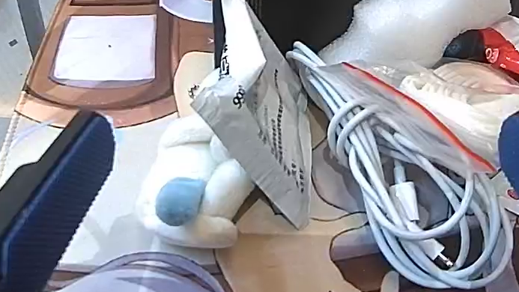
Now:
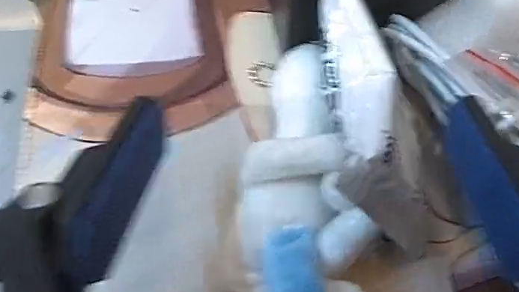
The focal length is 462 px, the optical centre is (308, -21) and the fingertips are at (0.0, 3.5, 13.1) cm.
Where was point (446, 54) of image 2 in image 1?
[322, 62]
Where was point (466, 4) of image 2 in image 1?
[354, 33]
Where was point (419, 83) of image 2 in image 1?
[317, 98]
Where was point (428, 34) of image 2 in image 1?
[317, 53]
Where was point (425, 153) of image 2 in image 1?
[319, 153]
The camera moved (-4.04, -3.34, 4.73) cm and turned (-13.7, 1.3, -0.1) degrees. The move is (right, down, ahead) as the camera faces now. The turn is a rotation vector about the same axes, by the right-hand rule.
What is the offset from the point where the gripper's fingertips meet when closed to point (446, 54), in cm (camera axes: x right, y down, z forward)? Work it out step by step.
Same point in image 1: (322, 62)
Lens distortion: small
Without the rotation = (322, 62) rotated by (13.7, -1.3, 0.1) degrees = (311, -49)
Shift in x = 311 - 446 = -135 px
Pixels from centre = 311 - 308 = 3 px
Depth = (focal length · move right - pixels from centre · move ahead) / shift = (462 · (-4.04) - 3 · 4.73) / (-135) = (-1866.48 - 14.19) / (-135) = -1880.67 / (-135) = 13.9 cm
Right of the camera ≈ 4.3 cm
Down from the camera ≈ 2.3 cm
Offset = (right, down, depth) - fingertips = (4.3, 2.3, 13.9) - (0.0, 3.5, 13.1) = (4.3, -1.2, 0.8) cm
Between the fingers? maybe
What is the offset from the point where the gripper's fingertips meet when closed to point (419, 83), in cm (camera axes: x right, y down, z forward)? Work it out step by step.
Same point in image 1: (317, 98)
Lens distortion: small
Without the rotation = (317, 98) rotated by (13.7, -1.3, 0.1) degrees = (306, -15)
Shift in x = 306 - 419 = -113 px
Pixels from centre = 306 - 308 = -2 px
Depth = (focal length · move right - pixels from centre · move ahead) / shift = (462 · (-4.04) - (-2) · 4.73) / (-113) = (-1866.48 - (-9.46)) / (-113) = -1857.02 / (-113) = 16.4 cm
Right of the camera ≈ 4.1 cm
Down from the camera ≈ 3.8 cm
Offset = (right, down, depth) - fingertips = (4.1, 3.8, 16.4) - (0.0, 3.5, 13.1) = (4.1, 0.3, 3.3) cm
Between the fingers? no
